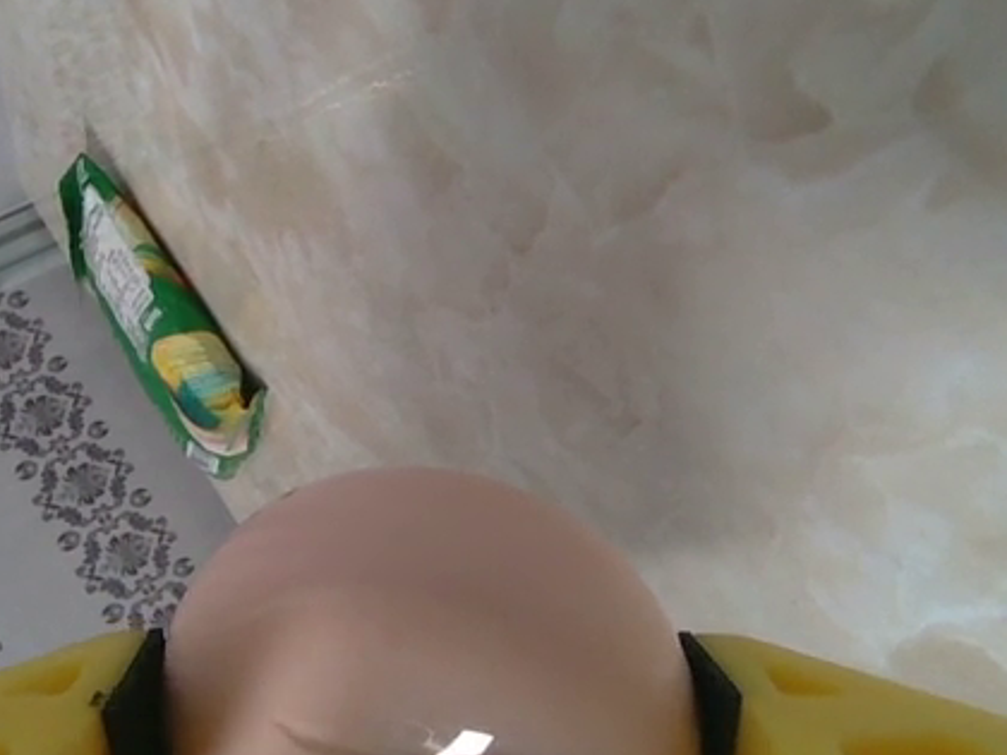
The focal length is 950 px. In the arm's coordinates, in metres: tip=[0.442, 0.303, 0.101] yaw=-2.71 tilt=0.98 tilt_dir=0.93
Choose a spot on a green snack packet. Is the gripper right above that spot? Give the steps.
Green snack packet: pixel (212, 401)
Going straight down, the gripper lands at: (930, 291)
Gap right in the picture ≈ -0.228 m
Gap up in the picture ≈ -0.248 m
Picture right, in the arm's axes = (cos(yaw), sin(yaw)) = (cos(-2.71), sin(-2.71)) = (-0.908, -0.418)
Picture up, in the arm's axes = (-sin(yaw), cos(yaw)) = (0.418, -0.908)
Move = gap right * picture right + gap up * picture up = -0.228 * (-0.908, -0.418) + (-0.248) * (0.418, -0.908) = (0.103, 0.320) m
New position = tip + move = (0.442, 0.303) + (0.103, 0.320) = (0.545, 0.623) m
Length of the move = sqrt(0.103^2 + 0.320^2) = 0.336 m
Lined up (within 0.02 m)? 0.336 >= 0.02, so no
